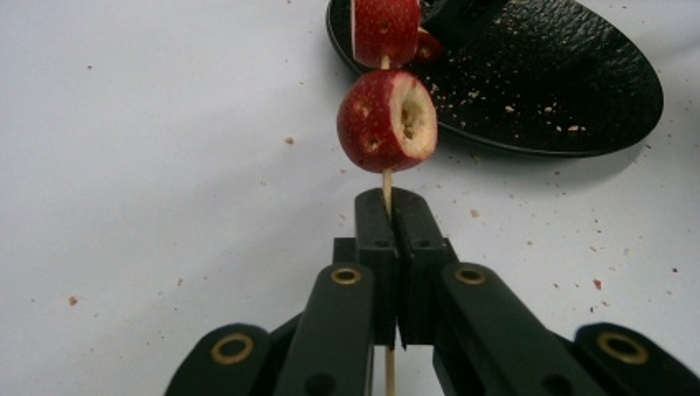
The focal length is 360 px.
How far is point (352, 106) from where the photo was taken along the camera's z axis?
8.8 centimetres

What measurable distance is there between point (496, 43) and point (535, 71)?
0.035 meters

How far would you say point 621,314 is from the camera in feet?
0.477

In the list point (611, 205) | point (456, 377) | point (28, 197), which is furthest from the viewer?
point (611, 205)

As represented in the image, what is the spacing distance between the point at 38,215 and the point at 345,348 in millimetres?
152

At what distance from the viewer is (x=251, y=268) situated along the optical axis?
13.9 cm

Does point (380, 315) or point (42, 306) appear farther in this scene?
point (42, 306)

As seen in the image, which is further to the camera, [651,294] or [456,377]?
[651,294]

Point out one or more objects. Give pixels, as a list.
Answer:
- thin wooden skewer [385, 182]

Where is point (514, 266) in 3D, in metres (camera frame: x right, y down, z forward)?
(0.070, 0.029, 0.153)

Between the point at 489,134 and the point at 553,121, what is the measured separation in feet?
0.171

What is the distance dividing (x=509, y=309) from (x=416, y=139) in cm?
4.2

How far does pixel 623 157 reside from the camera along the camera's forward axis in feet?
0.672

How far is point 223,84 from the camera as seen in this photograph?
0.657ft

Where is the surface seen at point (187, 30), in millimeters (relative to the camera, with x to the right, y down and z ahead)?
(-104, -107, 227)

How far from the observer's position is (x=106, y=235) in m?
0.140

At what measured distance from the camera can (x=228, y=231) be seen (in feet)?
0.482

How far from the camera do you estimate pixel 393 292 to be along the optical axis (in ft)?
0.262
